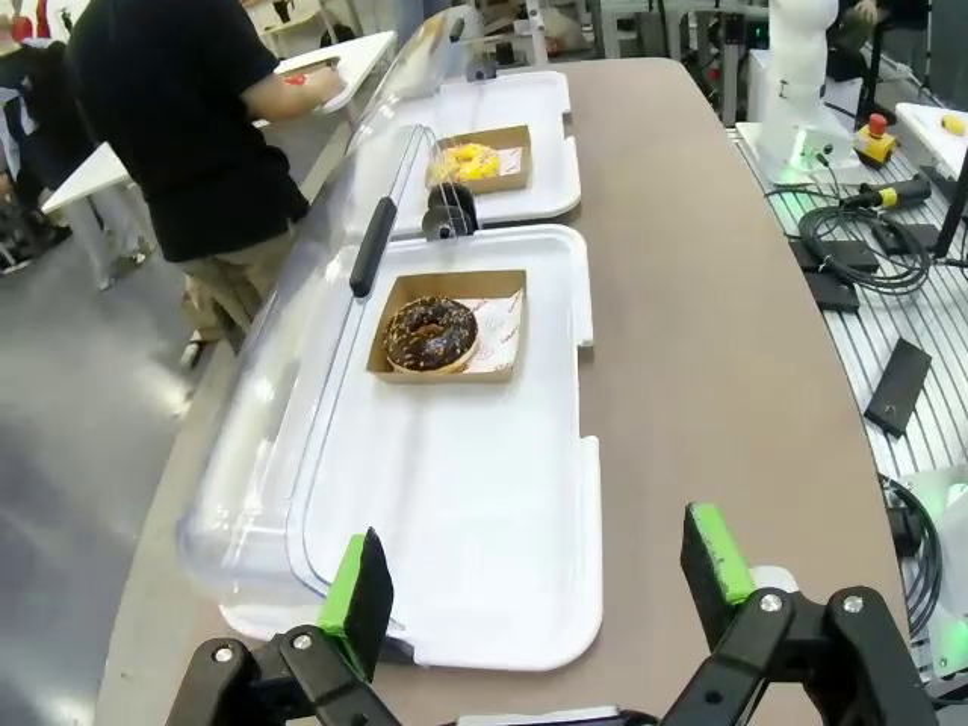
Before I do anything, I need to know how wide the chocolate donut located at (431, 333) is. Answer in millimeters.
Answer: Approximately 88 millimeters.
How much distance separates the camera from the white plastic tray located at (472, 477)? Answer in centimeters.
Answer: Approximately 44.4 centimeters.
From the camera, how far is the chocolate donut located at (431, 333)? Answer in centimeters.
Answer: Approximately 52.4 centimeters.
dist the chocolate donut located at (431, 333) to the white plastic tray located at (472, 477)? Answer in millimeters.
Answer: Approximately 152 millimeters.
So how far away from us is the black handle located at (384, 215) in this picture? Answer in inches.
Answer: Approximately 14.3 inches.
